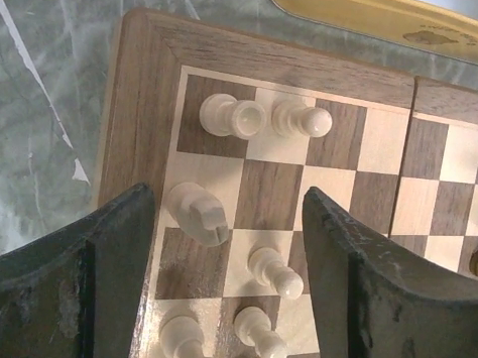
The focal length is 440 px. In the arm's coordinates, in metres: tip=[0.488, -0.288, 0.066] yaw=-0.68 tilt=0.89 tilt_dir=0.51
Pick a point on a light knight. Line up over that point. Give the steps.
Light knight: pixel (200, 212)
Where the gripper would land: (197, 177)
Error right in the image ≈ -0.007 m
Error up in the image ≈ -0.008 m
Image right, in the arm's axes = (cos(yaw), sin(yaw)) = (cos(-0.68), sin(-0.68)) = (0.778, -0.629)
Image up, in the arm's axes = (-sin(yaw), cos(yaw)) = (0.629, 0.778)
Move = error right × image right + error up × image up = -0.007 × (0.778, -0.629) + (-0.008) × (0.629, 0.778) = (-0.010, -0.002) m
New position = tip + move = (0.488, -0.288) + (-0.010, -0.002) = (0.478, -0.290) m
Distance to move = √((-0.010)² + (-0.002)²) = 0.010 m
Already lined up (within 0.02 m)? 0.010 < 0.02, so yes
